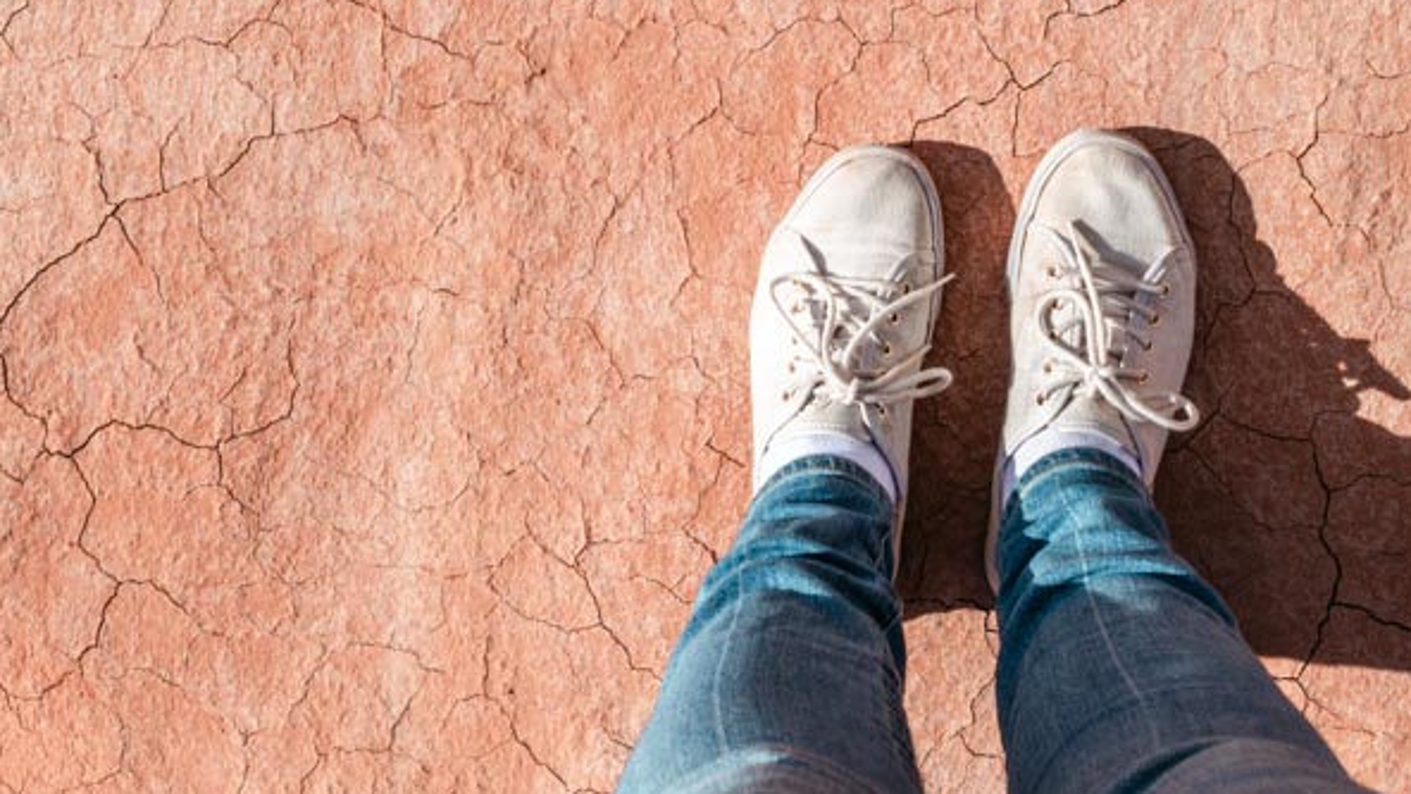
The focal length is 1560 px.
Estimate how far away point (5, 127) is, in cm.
84.1
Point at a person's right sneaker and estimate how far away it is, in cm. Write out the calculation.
Location: (1095, 315)
Endpoints: (995, 587), (1119, 134)
Apparent span = sqrt((1119 - 995)^2 + (587 - 134)^2) = 470 px
Actual span: about 23.8 cm
Depth = focal length * actual span / apparent span = 1560 * 23.8 / 470 = 79.0 cm
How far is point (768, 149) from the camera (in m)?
0.824
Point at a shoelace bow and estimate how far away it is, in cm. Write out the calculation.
Location: (1104, 335)
Endpoints: (1047, 227), (1171, 430)
Apparent span = sqrt((1171 - 1047)^2 + (430 - 227)^2) = 238 px
Actual span: about 11.9 cm
Depth = focal length * actual span / apparent span = 1560 * 11.9 / 238 = 78.0 cm
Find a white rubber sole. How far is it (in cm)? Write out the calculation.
Location: (1014, 268)
Endpoints: (985, 578), (1104, 129)
Apparent span = sqrt((1104 - 985)^2 + (578 - 129)^2) = 465 px
Actual span: about 23.8 cm
Depth = focal length * actual span / apparent span = 1560 * 23.8 / 465 = 79.8 cm
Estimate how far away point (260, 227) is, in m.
0.834
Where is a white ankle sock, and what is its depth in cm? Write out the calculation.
Location: (1057, 444)
Endpoints: (999, 468), (1123, 442)
Apparent span = sqrt((1123 - 999)^2 + (468 - 442)^2) = 127 px
Actual span: about 6.3 cm
Depth = focal length * actual span / apparent span = 1560 * 6.3 / 127 = 77.4 cm
